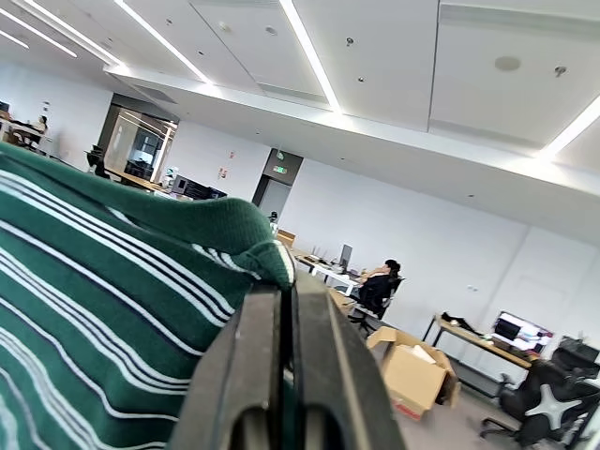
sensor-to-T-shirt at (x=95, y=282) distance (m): 0.123
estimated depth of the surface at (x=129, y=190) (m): 0.120
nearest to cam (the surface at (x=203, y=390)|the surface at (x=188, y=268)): surface at (x=203, y=390)
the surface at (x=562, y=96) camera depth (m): 1.791
